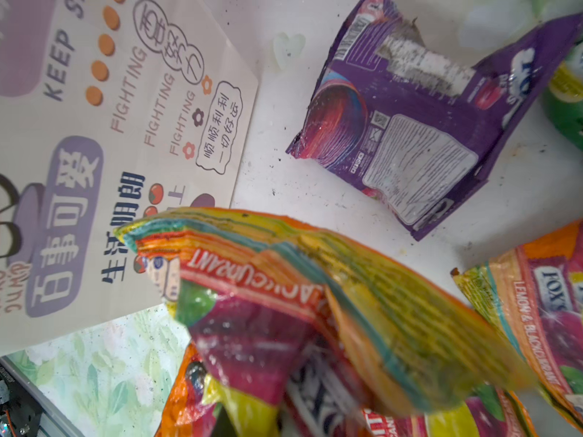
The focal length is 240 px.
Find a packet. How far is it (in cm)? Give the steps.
Position in the image: (412, 120)
Edges: (345, 20), (515, 127)
Size in the image = sqrt((515 - 345)**2 + (127 - 20)**2) = 201 px
True size ~ 13.4 cm
Depth = focal length * true size / size in the image = 240 * 13.4 / 201 = 16.0 cm
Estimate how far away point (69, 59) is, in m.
0.11
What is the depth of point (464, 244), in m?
0.19
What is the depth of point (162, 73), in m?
0.15
